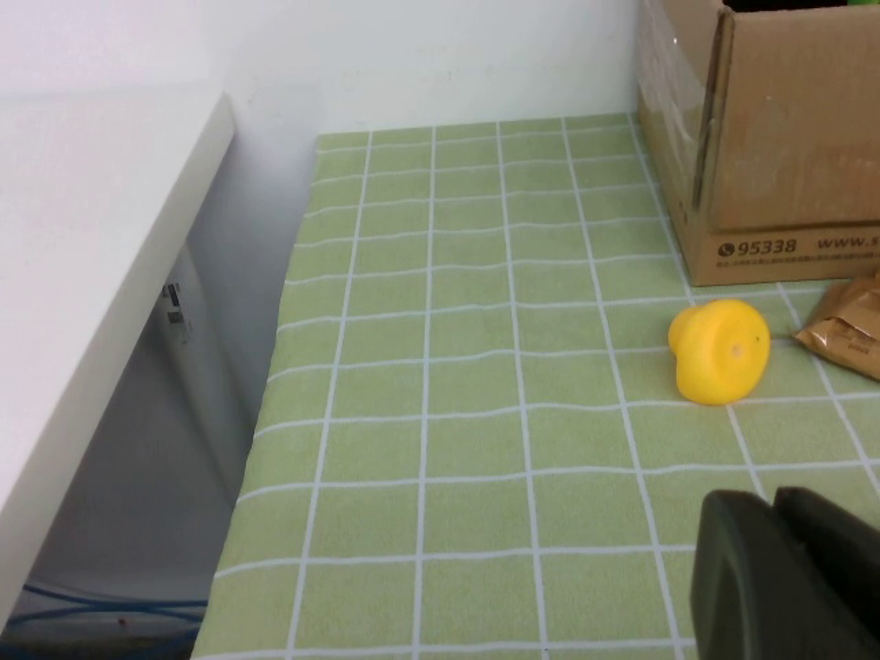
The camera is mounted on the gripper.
- How wide is the yellow toy, for grasping purposes, in mm? Roughly is fine. Answer in JSON.
- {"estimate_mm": 48}
